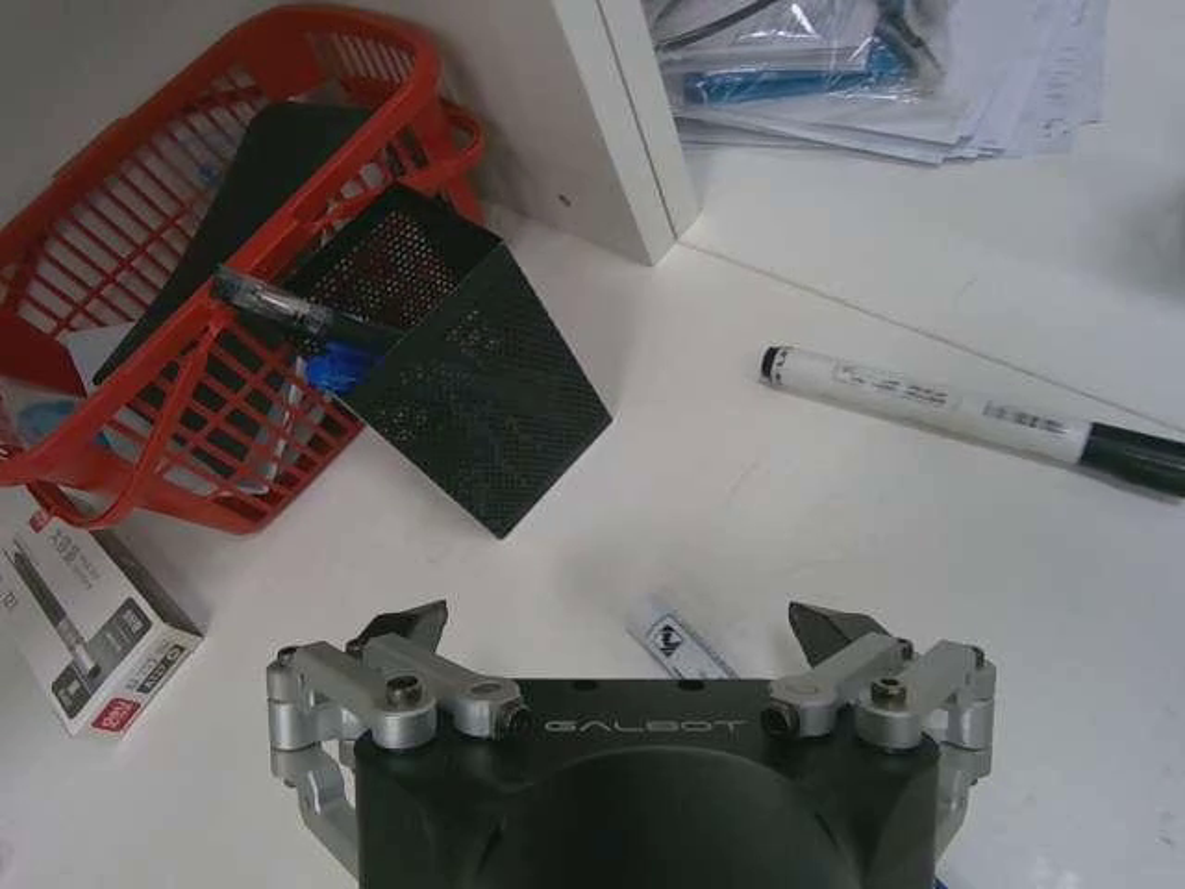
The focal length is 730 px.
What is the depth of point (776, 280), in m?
0.302
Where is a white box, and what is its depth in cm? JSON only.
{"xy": [84, 621], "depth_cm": 30.9}
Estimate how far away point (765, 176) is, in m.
0.333
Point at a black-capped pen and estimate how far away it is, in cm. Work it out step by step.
Position in the image: (963, 423)
Endpoints: (970, 440), (981, 393)
Apparent span = √((981 − 970)² + (440 − 393)²) = 48 px
True span ≈ 1.6 cm
Distance from the camera = focal length × true span ÷ apparent span = 730 × 1.6 ÷ 48 = 24.3 cm
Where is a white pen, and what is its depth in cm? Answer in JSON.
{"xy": [680, 643], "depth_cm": 23.2}
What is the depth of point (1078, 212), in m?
0.270
